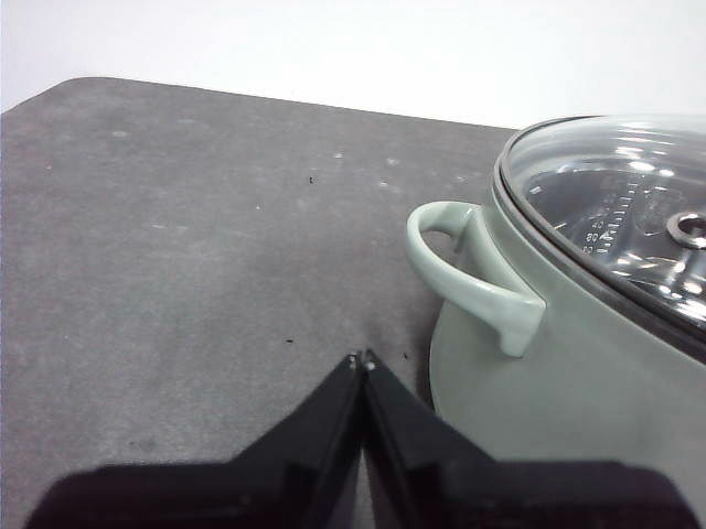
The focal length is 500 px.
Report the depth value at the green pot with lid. The camera is 17.6 cm from the green pot with lid.
